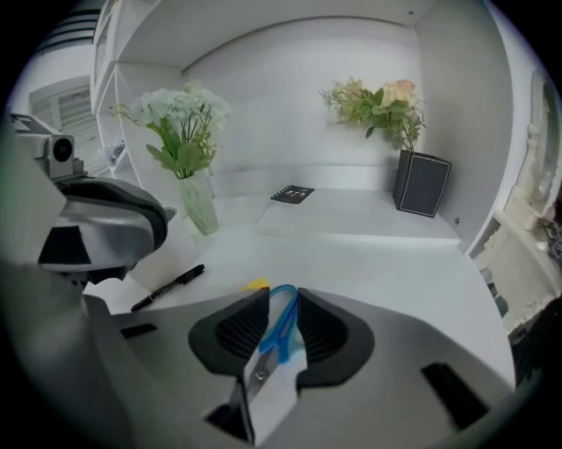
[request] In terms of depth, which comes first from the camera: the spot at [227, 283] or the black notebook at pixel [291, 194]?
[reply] spot at [227, 283]
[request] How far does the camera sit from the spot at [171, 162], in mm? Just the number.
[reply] 171
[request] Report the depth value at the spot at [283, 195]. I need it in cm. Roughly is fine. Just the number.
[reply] 33
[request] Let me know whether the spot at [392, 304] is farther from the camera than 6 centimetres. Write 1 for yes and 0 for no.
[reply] 1
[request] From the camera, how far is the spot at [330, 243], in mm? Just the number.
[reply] 203
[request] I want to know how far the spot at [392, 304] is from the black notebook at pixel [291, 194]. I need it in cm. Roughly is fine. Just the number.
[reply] 30
